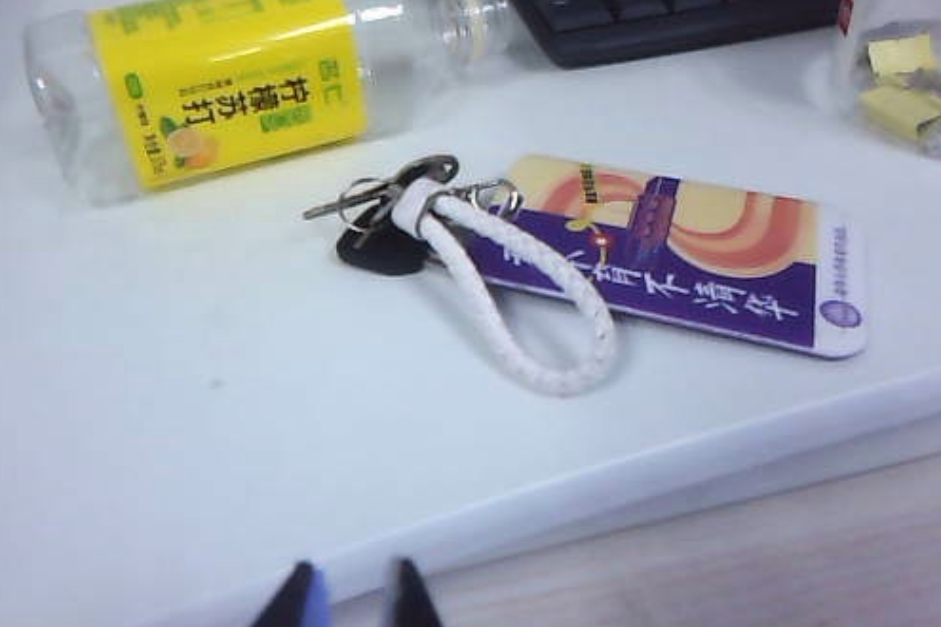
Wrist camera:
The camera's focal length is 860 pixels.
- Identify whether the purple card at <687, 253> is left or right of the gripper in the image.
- right
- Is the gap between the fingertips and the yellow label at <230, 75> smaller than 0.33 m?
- yes
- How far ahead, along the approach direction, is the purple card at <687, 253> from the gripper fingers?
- 16 cm in the pointing direction.
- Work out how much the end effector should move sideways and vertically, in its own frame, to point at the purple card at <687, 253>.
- It's 8 cm to the right and 5 cm down.
